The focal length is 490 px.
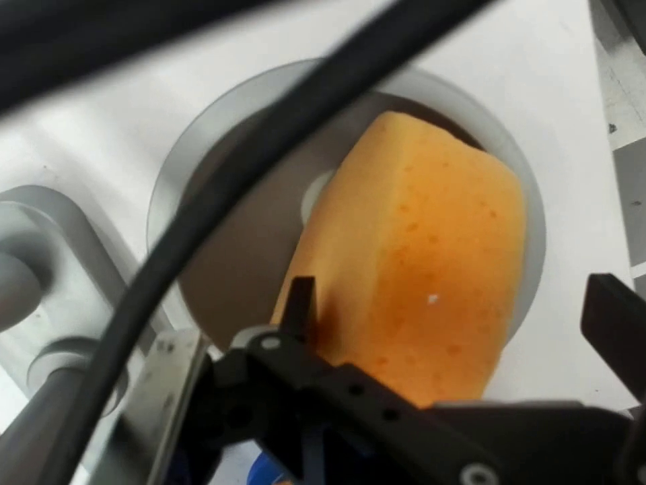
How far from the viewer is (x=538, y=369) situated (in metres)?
0.222

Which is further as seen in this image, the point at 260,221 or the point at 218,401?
the point at 260,221

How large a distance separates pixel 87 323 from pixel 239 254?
0.065 m

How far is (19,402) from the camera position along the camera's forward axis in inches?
9.35

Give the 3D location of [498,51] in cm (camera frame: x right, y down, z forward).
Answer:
(6.2, -6.8, 17.0)

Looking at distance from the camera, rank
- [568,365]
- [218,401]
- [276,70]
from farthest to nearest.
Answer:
[568,365]
[276,70]
[218,401]

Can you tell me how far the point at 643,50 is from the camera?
93.2 centimetres

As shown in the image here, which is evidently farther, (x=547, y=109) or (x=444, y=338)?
(x=547, y=109)

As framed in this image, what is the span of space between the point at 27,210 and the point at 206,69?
3.25 inches

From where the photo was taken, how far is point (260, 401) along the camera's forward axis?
108 millimetres

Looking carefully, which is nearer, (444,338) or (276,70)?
(444,338)

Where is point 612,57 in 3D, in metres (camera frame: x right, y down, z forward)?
(0.601, -0.385, 0.982)

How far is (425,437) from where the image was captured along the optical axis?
76mm

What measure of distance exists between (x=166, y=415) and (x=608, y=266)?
0.613 feet

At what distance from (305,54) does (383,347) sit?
0.347 ft

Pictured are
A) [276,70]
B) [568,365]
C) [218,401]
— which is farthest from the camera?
[568,365]

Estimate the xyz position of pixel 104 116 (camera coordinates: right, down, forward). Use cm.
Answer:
(-7.9, -4.6, 18.7)

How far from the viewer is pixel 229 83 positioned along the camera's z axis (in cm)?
17.9

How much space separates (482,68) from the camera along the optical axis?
0.566ft

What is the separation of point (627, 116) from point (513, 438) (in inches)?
46.25

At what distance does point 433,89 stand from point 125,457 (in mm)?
146

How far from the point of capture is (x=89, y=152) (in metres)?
0.192

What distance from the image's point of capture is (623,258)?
20.0 cm
